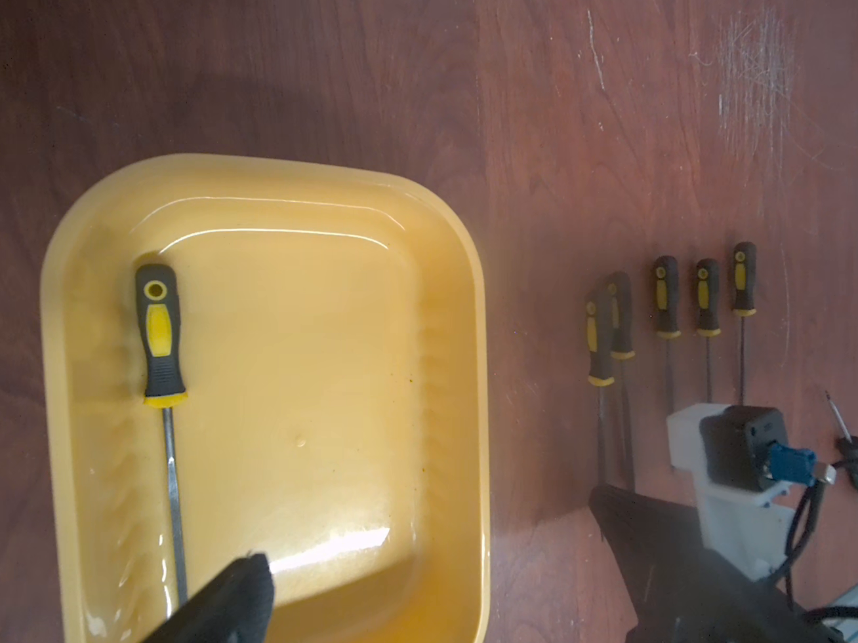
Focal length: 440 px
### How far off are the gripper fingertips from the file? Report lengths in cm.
The fingertips are 18.6cm from the file.

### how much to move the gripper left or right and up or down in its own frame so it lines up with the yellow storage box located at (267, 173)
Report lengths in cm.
Move 8.7cm left and 5.5cm up.

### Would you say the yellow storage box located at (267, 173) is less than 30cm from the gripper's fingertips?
yes

